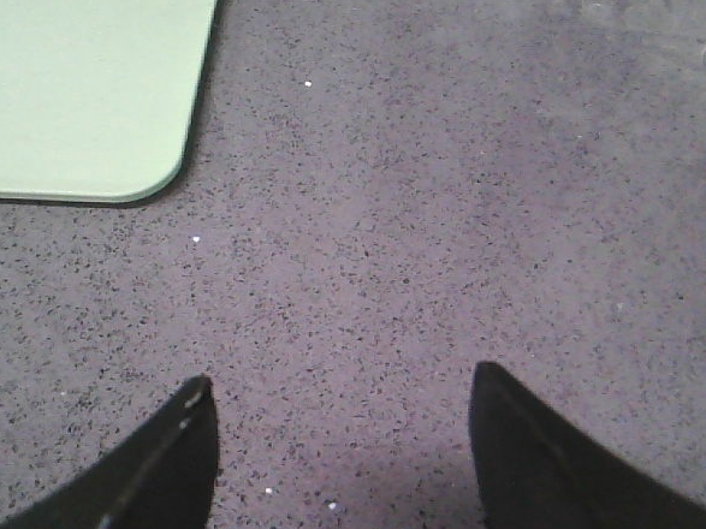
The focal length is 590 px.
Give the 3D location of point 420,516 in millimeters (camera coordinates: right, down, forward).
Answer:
(28, 106, 254)

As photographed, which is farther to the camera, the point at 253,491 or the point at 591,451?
the point at 253,491

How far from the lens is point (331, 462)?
263 mm

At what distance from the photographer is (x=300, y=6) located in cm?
44.5

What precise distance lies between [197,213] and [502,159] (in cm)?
18.8

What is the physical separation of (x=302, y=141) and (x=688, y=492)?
271 mm

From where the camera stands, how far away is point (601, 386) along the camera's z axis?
0.956 feet

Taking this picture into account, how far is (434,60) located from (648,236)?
0.608ft

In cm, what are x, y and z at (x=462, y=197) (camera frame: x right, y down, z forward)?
(6.5, -4.0, 35.2)

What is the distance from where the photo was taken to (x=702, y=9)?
1.554 ft

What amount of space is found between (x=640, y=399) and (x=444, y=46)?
272mm

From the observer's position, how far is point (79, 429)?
26.4 centimetres

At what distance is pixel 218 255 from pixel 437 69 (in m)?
0.210

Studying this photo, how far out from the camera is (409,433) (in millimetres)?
272

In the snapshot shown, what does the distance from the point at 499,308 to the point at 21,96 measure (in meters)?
0.320

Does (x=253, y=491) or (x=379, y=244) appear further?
(x=379, y=244)

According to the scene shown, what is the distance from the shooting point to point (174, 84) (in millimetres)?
386

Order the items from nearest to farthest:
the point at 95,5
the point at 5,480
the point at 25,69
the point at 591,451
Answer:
1. the point at 591,451
2. the point at 5,480
3. the point at 25,69
4. the point at 95,5

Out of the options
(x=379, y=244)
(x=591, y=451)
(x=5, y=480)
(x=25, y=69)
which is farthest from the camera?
(x=25, y=69)

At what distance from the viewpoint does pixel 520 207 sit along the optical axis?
1.149ft

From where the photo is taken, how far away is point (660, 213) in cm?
35.4

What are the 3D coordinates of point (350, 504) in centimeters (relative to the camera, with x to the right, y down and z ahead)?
(-0.1, 10.1, 25.4)

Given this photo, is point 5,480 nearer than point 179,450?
No
